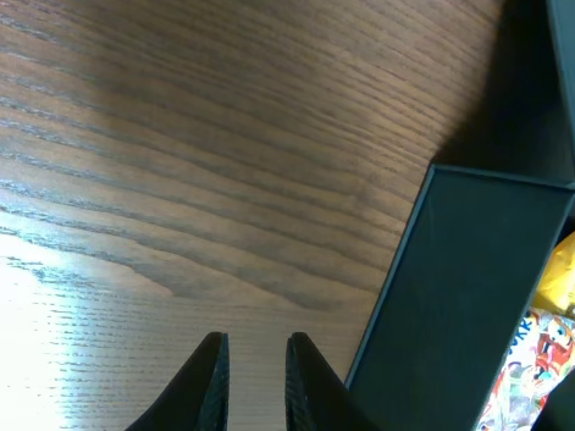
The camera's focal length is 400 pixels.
Input: If an object at the centre and the box at <460, 285> were listed from left to right, would the box at <460, 285> be listed after or before the centre object?
Output: after
Input: If the camera had to dodge the box at <460, 285>, which way should it dodge, right or left?
Output: left
